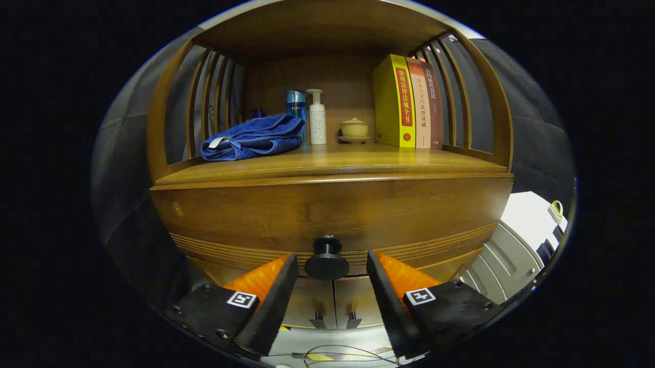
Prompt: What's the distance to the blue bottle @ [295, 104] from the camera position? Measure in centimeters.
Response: ~41.7 centimetres.

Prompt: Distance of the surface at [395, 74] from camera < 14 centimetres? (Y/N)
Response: N.

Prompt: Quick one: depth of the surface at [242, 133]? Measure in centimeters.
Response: ~26.6 centimetres.

